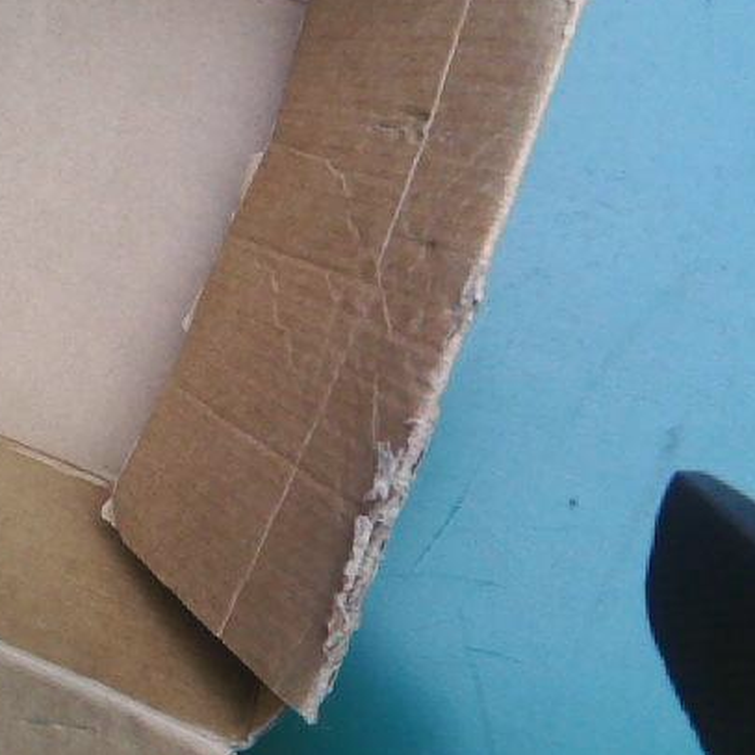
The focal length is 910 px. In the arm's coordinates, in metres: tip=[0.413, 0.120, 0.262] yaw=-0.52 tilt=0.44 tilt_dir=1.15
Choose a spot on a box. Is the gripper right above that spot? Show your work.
Box: pixel (4, 117)
Spot straight below the gripper: (315, 467)
Offset right in the picture ≈ -0.107 m
Offset up in the picture ≈ 0.100 m
Picture right, in the arm's axes = (cos(yaw), sin(yaw)) = (cos(-0.52), sin(-0.52)) = (0.868, -0.497)
Picture up, in the arm's axes = (-sin(yaw), cos(yaw)) = (0.497, 0.868)
Move = offset right · picture right + offset up · picture up = -0.107 · (0.868, -0.497) + 0.100 · (0.497, 0.868) = (-0.043, 0.140) m
New position = tip + move = (0.413, 0.120) + (-0.043, 0.140) = (0.370, 0.260) m
Length of the move = √((-0.043)² + 0.140²) = 0.146 m
Lined up (within 0.02 m)? 0.146 ≥ 0.02, so no
